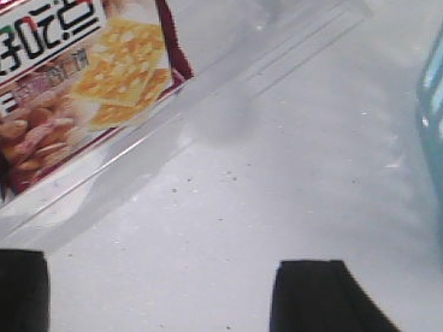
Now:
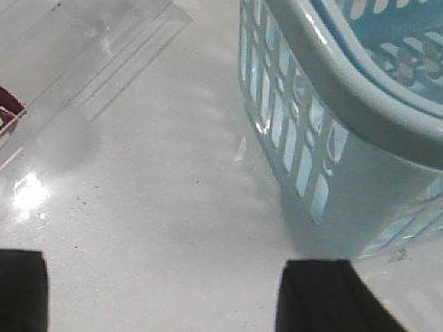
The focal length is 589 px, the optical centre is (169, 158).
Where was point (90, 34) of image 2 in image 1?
[266, 12]
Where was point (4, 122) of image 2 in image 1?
[174, 83]
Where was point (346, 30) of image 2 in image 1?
out of view
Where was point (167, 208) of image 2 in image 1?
[318, 202]
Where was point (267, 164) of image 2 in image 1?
[429, 177]
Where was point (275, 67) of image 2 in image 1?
out of view
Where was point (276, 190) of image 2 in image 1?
[436, 208]
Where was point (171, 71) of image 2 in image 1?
[343, 64]
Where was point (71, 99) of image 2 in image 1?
[237, 73]
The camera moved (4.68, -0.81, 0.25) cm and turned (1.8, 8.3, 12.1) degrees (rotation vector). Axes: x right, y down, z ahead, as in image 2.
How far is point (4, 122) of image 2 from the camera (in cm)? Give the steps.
In image 1: (174, 83)
Lens distortion: small
Corrected for the turn = (174, 83) rotated by (-1.8, -8.3, -12.1) degrees = (75, 111)
Parallax in x = 75 - 4 = 71 px
Pixels from centre = 75 - 169 = -94 px
Depth = (focal length * move right - pixels from centre * move ahead) / parallax = (589 * 4.68 - (-94) * 0.25) / 71 = (2756.52 - (-23.5)) / 71 = 2780.02 / 71 = 39.2 cm
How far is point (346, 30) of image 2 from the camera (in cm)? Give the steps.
In image 1: out of view, so can't triangulate
Depth ≈ 22.4 cm
